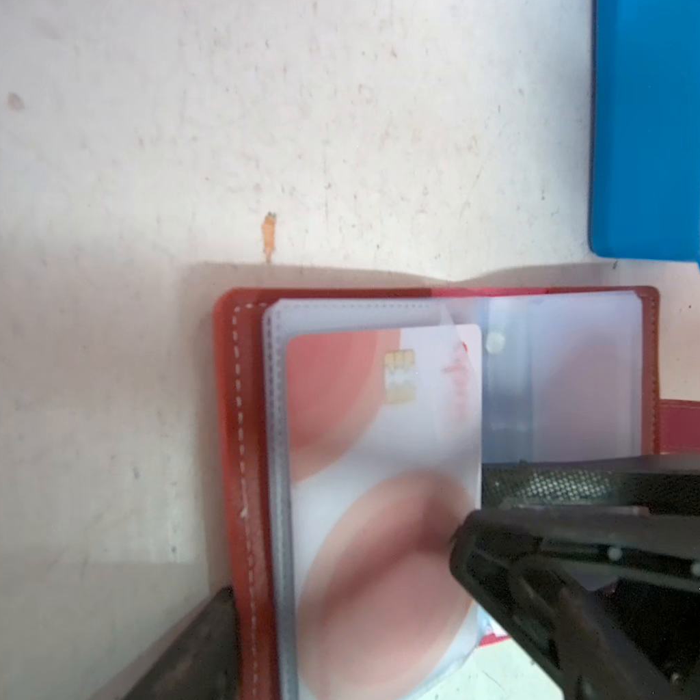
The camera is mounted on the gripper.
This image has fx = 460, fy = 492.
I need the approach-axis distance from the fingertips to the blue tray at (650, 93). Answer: 4.1 inches
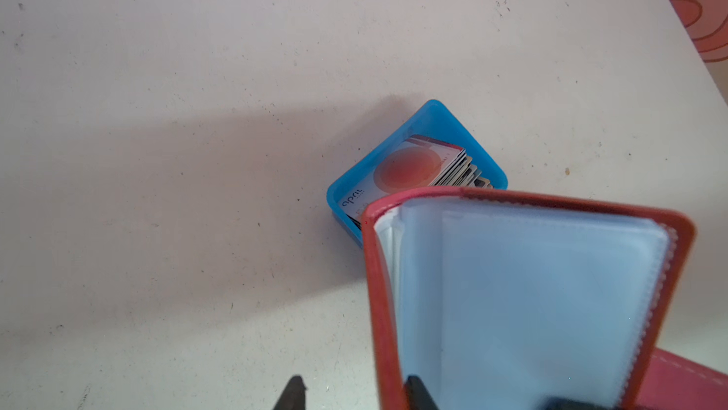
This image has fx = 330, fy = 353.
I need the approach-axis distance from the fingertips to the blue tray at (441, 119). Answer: 8.7 inches
